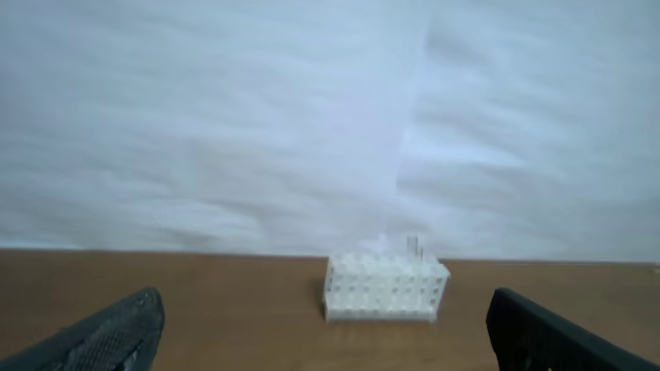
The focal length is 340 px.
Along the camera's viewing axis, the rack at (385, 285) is 50 cm out.
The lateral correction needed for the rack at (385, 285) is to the right.
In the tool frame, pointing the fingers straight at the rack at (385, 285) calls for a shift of 7 cm right and 28 cm down.
